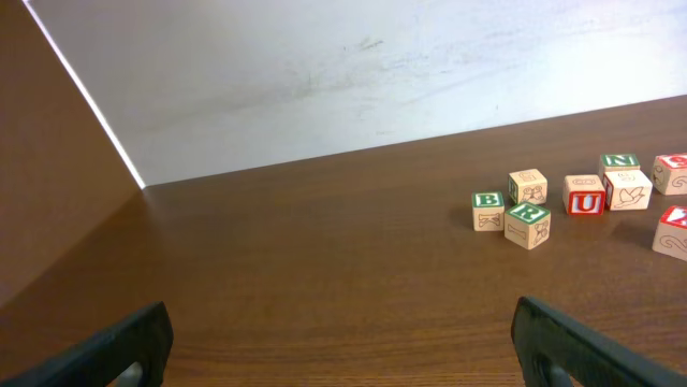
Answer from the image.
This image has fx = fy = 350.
[request] What's the camera's distance to the block at (528, 216)? Report lengths in cm. Return JSON.
[reply] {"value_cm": 33.2}
[request] Measure the sideways offset of the block at (528, 216) from the jaws. Report lengths in cm. Return JSON. Count left as positive.
[reply] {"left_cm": -17.6}
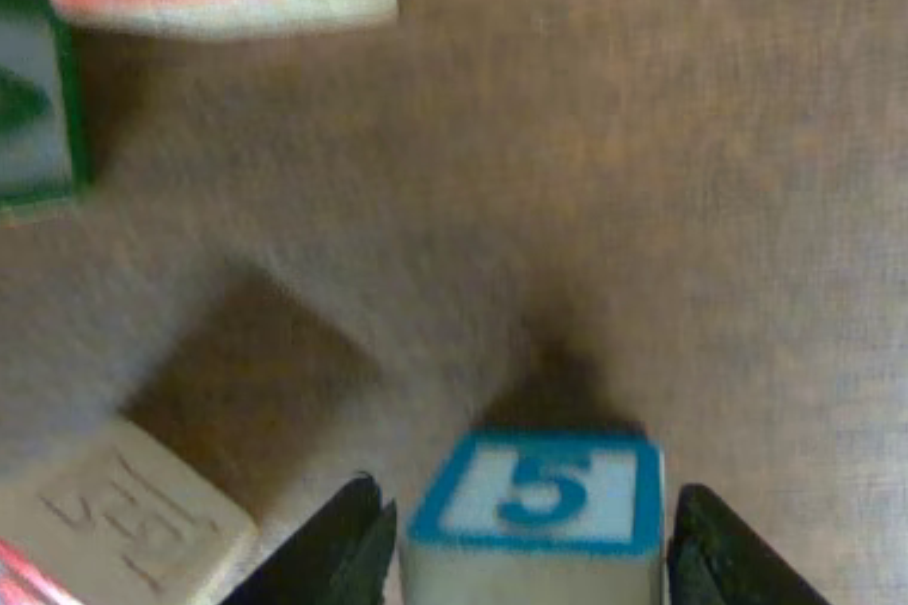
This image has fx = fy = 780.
[request] What's the camera's distance to the block at (534, 551)? Report lengths in cm. Return JSON.
[reply] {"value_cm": 8.2}
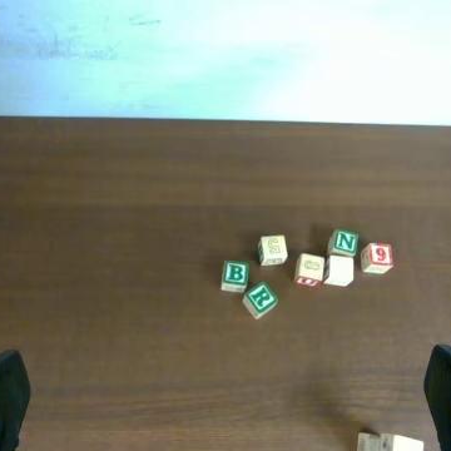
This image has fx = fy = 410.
[request] What's the camera's distance to the block at (236, 268)? Report lengths in cm. Return JSON.
[reply] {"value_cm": 50.0}
